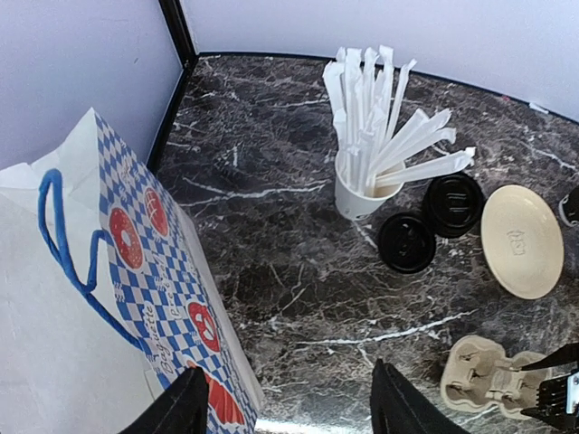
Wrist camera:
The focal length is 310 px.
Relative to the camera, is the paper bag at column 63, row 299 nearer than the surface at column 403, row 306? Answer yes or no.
yes
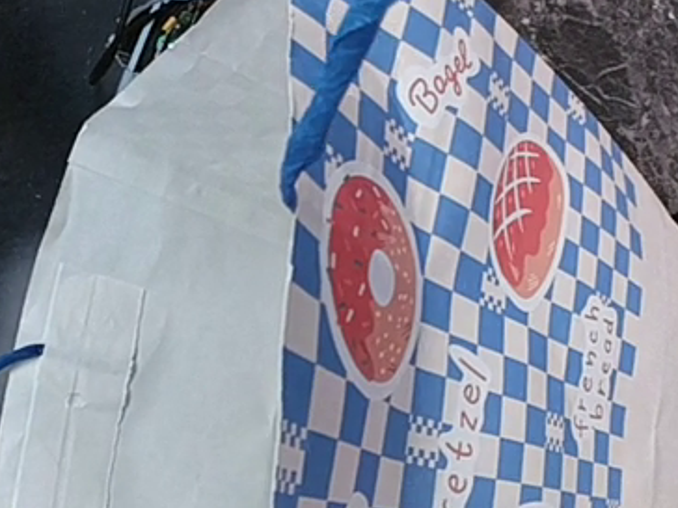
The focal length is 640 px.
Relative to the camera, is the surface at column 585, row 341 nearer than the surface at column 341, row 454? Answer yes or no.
no
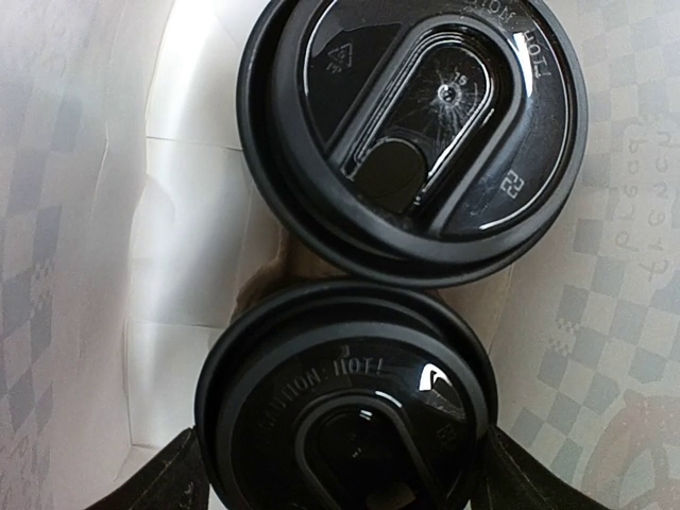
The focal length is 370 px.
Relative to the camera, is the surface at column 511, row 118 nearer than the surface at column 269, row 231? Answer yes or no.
yes
